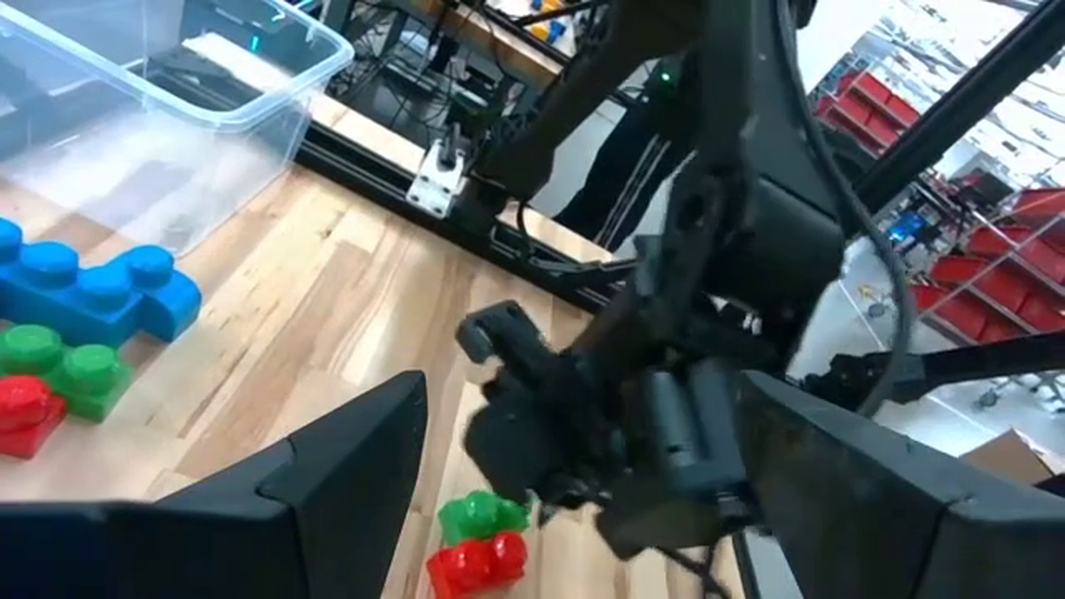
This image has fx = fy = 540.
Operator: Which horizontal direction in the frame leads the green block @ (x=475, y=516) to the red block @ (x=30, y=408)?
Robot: Left.
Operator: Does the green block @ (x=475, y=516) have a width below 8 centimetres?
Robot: Yep.
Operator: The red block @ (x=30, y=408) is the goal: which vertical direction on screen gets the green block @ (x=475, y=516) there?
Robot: Up.
